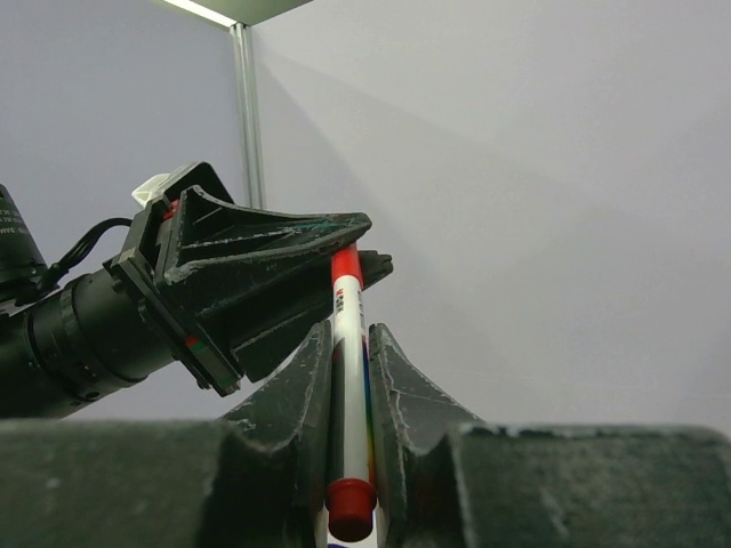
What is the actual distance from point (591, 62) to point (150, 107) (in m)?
0.712

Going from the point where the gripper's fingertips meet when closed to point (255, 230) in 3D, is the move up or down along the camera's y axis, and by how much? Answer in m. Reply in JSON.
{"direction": "up", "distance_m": 0.037}

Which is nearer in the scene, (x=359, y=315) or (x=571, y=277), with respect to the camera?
(x=359, y=315)

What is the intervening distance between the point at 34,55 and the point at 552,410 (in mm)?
940

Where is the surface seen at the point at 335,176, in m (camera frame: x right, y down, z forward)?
(-0.058, -0.187, 0.946)

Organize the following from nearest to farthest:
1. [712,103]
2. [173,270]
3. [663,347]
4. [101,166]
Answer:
[173,270]
[712,103]
[663,347]
[101,166]

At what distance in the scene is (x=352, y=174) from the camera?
924mm

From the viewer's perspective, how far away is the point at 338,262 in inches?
7.41

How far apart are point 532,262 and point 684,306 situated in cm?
20.7

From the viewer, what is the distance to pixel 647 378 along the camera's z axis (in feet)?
2.273

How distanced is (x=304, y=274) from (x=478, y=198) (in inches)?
25.35

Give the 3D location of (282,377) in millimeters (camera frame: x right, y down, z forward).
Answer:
(-17, 21, 98)

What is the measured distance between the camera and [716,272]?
25.09 inches

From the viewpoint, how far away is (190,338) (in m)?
0.201

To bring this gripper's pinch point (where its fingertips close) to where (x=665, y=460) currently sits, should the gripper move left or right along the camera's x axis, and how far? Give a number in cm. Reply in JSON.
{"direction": "right", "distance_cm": 2.4}

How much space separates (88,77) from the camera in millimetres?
772

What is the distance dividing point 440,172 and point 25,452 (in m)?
0.832

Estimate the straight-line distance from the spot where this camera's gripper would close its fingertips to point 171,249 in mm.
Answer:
97

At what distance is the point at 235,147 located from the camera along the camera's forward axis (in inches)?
39.93

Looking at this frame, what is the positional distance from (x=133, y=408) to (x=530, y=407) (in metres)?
0.658

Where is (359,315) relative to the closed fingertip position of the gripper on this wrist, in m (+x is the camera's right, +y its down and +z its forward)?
(0.002, -0.004, 0.004)

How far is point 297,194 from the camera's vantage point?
100.5 cm

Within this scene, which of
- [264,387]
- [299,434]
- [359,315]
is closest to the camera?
[299,434]

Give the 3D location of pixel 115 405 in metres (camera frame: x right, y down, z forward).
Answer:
(-0.412, 0.218, 0.804)

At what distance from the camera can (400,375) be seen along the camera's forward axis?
0.330 feet

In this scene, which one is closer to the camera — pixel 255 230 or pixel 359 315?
pixel 359 315

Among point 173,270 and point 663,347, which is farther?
point 663,347
